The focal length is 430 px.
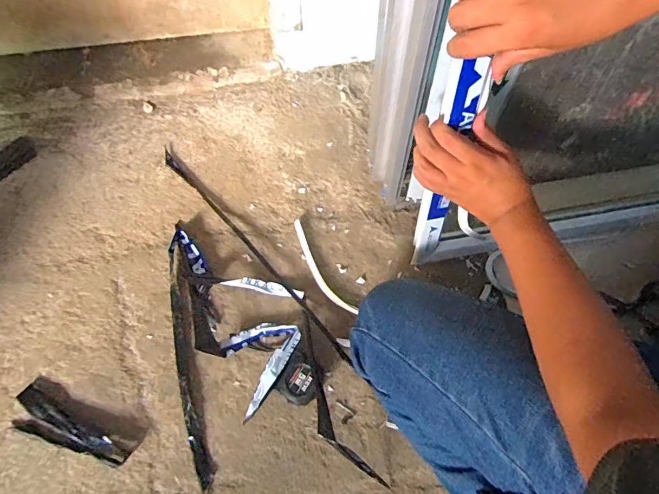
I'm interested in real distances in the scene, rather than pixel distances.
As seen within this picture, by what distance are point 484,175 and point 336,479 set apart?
0.468 m

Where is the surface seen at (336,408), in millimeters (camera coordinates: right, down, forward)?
(10, 244, 651)

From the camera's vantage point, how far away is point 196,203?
0.756 meters

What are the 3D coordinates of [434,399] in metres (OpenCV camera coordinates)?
(0.118, 0.171, 0.480)

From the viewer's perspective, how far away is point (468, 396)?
0.452 metres

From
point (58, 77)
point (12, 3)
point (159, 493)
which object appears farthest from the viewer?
point (58, 77)

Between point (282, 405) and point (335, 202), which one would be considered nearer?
point (282, 405)

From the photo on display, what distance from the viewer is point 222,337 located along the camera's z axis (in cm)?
66.9

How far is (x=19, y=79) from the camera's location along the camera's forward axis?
0.764 metres

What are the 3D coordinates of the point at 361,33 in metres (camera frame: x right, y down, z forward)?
(0.058, -0.393, 0.778)

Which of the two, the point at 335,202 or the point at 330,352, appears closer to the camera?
the point at 330,352

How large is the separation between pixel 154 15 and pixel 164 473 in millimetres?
759

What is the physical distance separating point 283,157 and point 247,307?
0.932ft

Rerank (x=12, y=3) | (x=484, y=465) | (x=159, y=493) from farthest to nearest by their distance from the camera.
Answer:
(x=12, y=3)
(x=159, y=493)
(x=484, y=465)

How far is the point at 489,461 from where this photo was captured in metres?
0.440

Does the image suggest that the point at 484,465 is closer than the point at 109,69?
Yes

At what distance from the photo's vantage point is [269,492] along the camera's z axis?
2.021 feet

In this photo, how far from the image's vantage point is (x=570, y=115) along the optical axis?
61.6cm

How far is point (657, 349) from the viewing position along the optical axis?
63.9 cm

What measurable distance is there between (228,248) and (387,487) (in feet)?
1.438

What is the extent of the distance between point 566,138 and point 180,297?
65.5 cm

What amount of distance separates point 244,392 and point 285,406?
0.222 ft

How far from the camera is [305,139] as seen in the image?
80.1 cm
